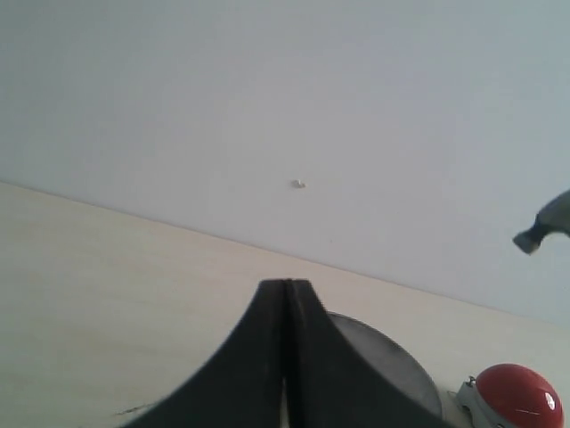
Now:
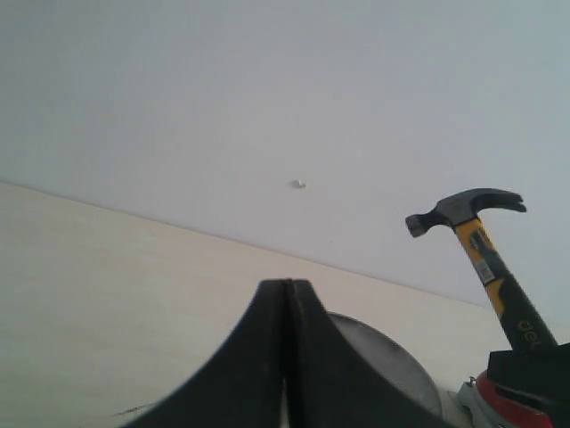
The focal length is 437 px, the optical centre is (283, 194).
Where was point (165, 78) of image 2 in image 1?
[164, 79]
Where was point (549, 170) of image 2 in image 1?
[549, 170]
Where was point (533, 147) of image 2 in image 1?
[532, 147]
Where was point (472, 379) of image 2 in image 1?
[472, 379]
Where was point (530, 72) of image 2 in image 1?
[529, 72]
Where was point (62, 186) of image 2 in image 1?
[62, 187]
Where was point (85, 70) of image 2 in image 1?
[85, 71]
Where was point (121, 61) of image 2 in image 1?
[120, 62]
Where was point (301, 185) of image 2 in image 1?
[301, 184]
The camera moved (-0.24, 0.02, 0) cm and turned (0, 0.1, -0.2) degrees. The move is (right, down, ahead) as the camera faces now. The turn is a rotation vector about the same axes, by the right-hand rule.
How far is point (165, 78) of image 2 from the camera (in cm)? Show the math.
Same point in image 1: (164, 79)
Lens distortion: small
Corrected for the turn = (164, 79) rotated by (0, -0.1, 0.2) degrees = (164, 79)
Parallax in x = 164 - 165 = -1 px, too small to triangulate
Depth ≈ 60.8 cm
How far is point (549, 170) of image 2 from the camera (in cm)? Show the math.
Same point in image 1: (549, 170)
Lens distortion: small
Corrected for the turn = (549, 170) rotated by (0, -0.1, 0.2) degrees = (548, 171)
Parallax in x = 548 - 549 = -1 px, too small to triangulate
Depth ≈ 70.5 cm
